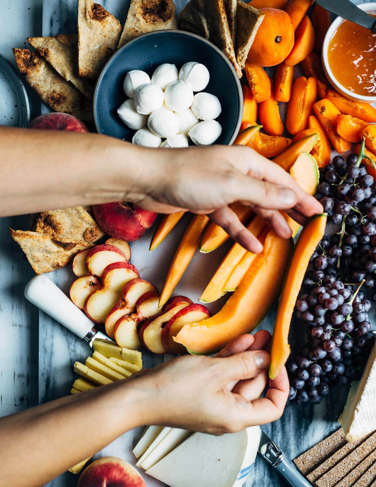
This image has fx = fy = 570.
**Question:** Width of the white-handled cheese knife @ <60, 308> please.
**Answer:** around 0.025 meters

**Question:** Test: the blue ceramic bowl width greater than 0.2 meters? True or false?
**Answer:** false

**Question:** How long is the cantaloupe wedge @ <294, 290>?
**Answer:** around 0.145 meters

